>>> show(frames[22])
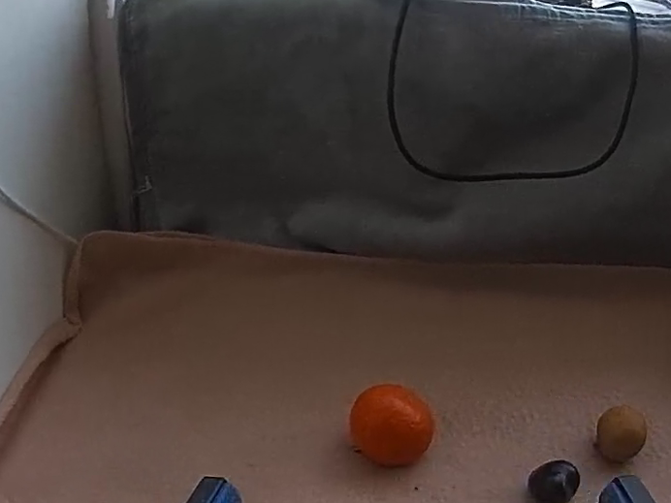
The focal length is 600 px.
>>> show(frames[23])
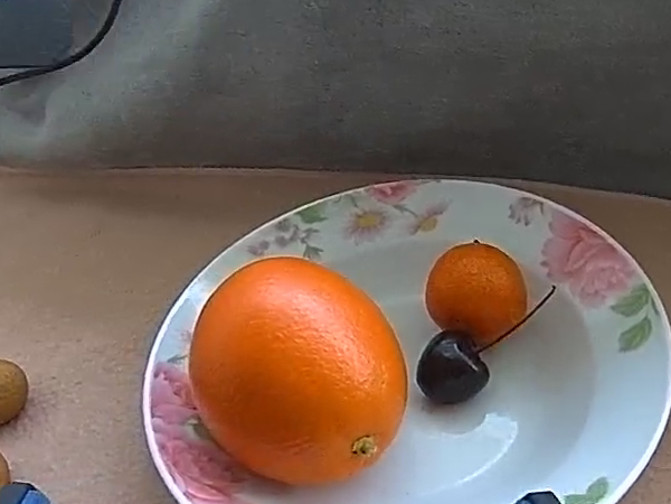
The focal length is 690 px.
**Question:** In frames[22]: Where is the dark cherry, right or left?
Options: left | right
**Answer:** right

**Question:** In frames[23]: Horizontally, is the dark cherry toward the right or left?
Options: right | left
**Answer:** right

